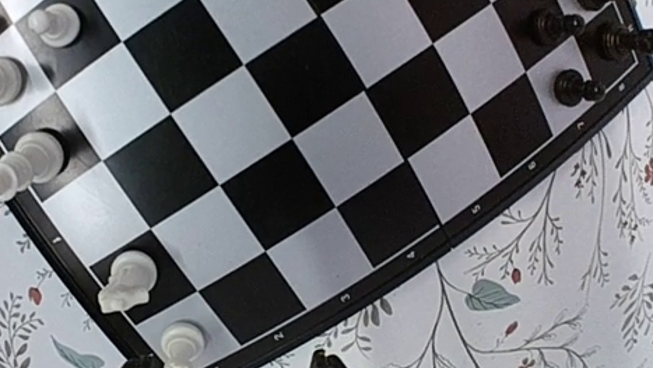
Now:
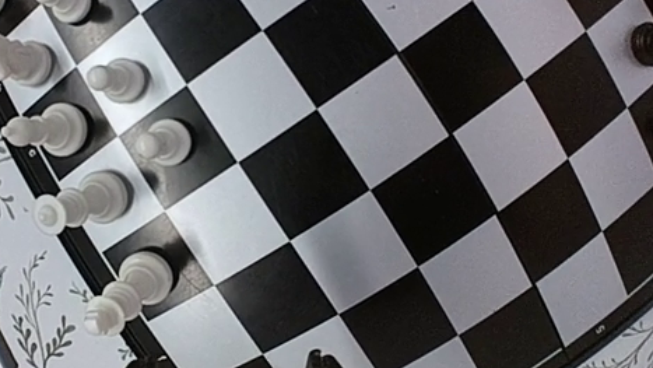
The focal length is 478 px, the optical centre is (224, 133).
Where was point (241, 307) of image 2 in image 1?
[128, 181]
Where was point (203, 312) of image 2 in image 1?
[93, 189]
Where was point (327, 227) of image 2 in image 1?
[205, 100]
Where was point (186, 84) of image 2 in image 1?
out of view
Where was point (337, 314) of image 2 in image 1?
[218, 185]
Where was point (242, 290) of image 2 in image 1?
[128, 164]
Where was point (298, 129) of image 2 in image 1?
[177, 10]
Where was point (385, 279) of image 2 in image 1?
[261, 150]
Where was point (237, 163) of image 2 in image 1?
[121, 42]
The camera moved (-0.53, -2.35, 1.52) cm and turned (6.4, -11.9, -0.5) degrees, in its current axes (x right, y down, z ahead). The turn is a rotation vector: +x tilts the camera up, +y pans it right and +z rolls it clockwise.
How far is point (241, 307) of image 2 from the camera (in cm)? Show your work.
In image 1: (128, 181)
Lens distortion: too large to triangulate
Depth ≈ 16.0 cm
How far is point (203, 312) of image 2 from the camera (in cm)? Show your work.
In image 1: (93, 189)
Lens distortion: too large to triangulate
Depth ≈ 16.3 cm
